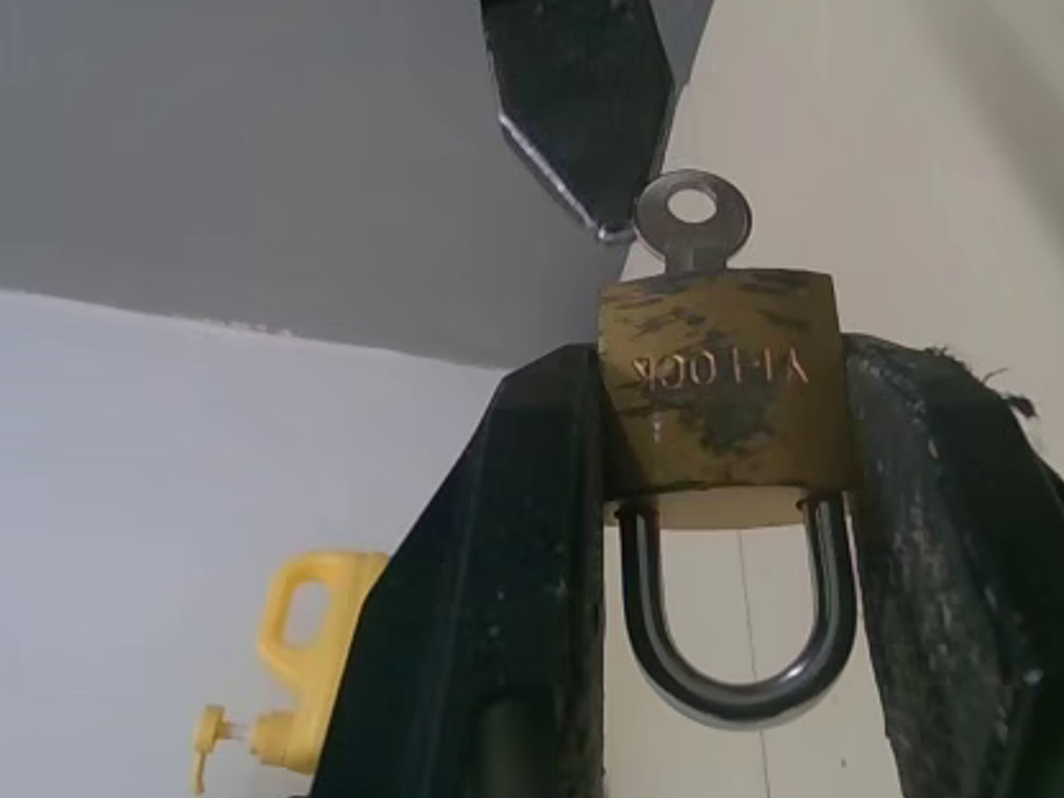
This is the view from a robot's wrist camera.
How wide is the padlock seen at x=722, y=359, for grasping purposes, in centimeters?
2.1 cm
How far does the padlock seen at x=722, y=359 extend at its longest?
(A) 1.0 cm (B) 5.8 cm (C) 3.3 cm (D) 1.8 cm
B
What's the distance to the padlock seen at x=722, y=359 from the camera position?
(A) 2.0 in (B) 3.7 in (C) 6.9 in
B
